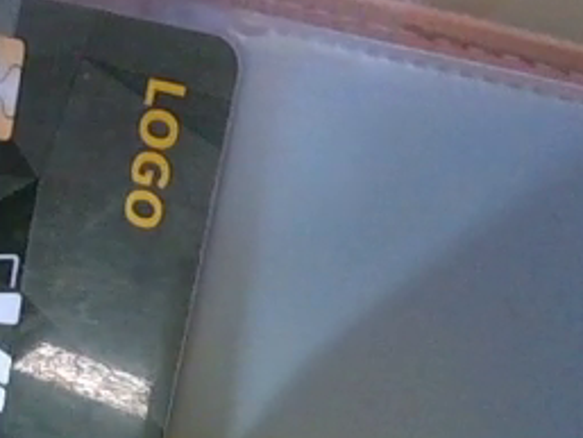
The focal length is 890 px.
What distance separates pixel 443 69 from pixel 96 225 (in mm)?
40

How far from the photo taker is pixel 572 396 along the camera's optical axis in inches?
3.66

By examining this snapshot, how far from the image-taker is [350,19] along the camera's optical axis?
91 millimetres

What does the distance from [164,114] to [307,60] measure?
1.6 centimetres

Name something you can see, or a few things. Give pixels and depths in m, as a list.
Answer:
- vip card [1, 284]: 0.098 m
- card holder [488, 284]: 0.092 m

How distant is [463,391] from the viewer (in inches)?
3.73

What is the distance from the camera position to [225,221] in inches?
3.73

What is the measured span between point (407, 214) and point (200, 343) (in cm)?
2.7

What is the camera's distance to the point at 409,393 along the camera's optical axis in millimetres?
96

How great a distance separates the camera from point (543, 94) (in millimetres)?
88

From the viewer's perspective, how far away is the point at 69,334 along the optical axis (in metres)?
0.099

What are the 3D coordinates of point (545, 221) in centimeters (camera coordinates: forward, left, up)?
(9.0, -2.4, 0.0)

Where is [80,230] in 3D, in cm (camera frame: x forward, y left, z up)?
(9.6, 2.3, -0.1)

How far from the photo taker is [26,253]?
97 mm

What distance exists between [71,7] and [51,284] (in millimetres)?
31
